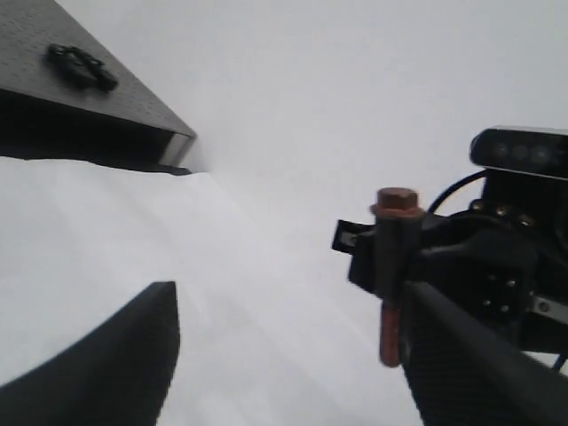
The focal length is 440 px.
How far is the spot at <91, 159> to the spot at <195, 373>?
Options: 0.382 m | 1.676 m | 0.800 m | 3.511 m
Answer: 0.382 m
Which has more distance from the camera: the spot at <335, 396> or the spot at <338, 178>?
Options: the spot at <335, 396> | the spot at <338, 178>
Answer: the spot at <338, 178>
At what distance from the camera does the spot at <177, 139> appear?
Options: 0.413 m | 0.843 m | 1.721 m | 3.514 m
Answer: 0.843 m
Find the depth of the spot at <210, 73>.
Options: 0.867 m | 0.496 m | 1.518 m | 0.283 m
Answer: 0.867 m
